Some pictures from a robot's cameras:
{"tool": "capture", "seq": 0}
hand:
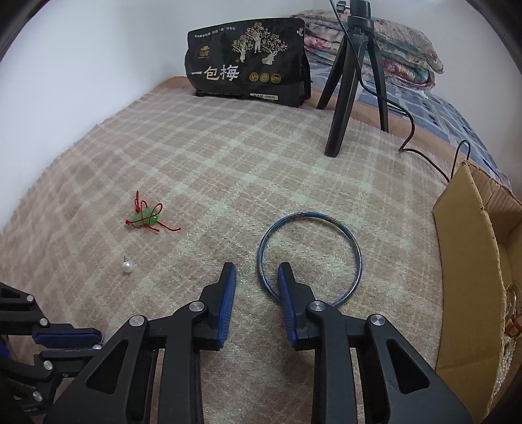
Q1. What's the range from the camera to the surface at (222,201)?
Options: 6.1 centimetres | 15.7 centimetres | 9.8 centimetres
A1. 15.7 centimetres

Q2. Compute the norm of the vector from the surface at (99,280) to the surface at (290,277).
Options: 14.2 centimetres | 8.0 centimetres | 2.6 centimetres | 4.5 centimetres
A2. 14.2 centimetres

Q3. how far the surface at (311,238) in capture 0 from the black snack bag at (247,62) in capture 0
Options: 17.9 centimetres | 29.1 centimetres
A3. 29.1 centimetres

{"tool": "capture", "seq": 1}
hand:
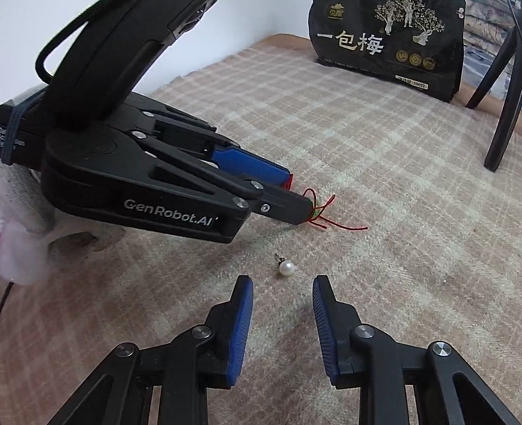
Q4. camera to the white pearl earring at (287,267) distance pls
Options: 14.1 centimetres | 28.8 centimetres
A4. 14.1 centimetres

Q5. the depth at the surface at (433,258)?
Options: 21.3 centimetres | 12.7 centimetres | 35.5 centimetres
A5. 12.7 centimetres

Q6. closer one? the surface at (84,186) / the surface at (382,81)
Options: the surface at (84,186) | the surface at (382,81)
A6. the surface at (84,186)

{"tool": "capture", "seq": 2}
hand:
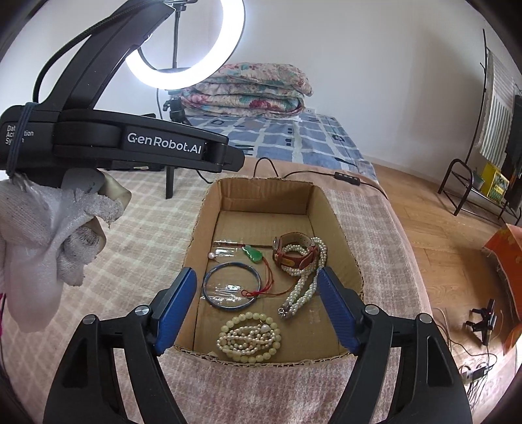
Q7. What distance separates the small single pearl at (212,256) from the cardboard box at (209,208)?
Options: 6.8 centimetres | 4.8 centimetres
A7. 6.8 centimetres

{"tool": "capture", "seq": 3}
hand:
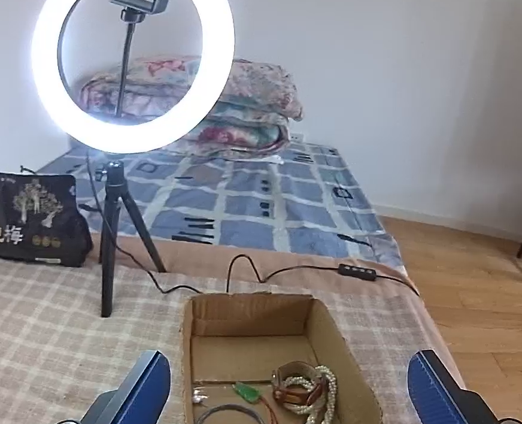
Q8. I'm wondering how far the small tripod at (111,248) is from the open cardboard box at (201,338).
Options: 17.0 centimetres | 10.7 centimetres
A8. 17.0 centimetres

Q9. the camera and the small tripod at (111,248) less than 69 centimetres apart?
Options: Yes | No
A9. Yes

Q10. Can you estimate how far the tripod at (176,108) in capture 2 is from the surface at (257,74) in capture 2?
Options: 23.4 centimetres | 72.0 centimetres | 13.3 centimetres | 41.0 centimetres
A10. 72.0 centimetres

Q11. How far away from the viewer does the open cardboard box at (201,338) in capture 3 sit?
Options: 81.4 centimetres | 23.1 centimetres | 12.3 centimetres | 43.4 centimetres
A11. 43.4 centimetres

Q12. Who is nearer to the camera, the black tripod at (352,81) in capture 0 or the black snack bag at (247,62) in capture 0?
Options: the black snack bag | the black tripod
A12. the black tripod

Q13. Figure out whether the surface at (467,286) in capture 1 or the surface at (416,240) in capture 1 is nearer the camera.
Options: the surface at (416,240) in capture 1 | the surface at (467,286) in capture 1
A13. the surface at (467,286) in capture 1

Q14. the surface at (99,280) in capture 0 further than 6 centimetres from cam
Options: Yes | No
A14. Yes

